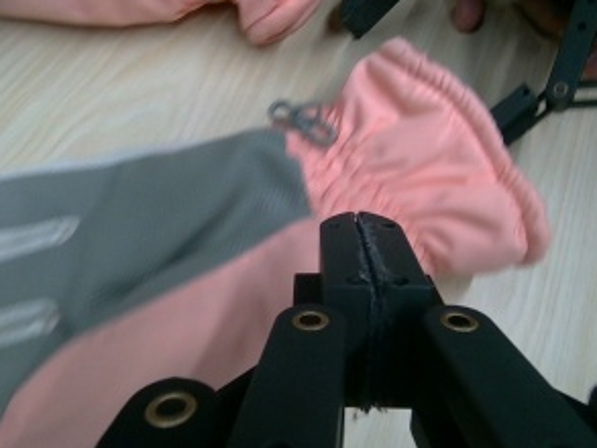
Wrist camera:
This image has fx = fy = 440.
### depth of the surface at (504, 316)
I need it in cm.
17.2

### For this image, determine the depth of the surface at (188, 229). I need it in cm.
16.8

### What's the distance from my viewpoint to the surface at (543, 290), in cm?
17.9

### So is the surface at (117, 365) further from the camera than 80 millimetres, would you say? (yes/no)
Yes.

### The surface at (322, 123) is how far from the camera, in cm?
18.2

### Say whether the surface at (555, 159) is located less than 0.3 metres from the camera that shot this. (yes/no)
Yes.

